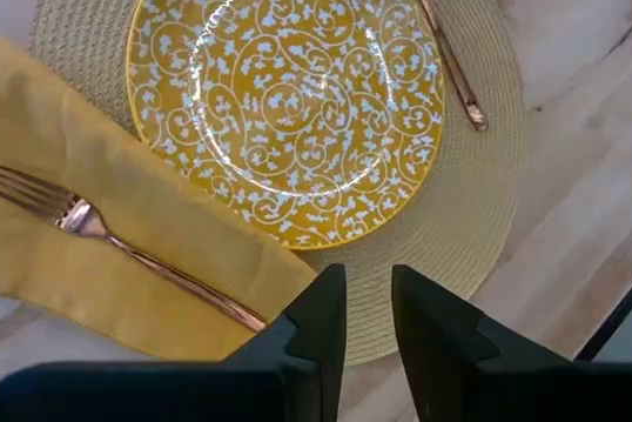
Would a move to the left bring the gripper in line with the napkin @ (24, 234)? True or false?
true
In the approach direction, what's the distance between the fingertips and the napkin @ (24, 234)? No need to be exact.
4 in
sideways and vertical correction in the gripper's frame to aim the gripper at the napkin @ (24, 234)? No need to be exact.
left by 7 in, down by 1 in
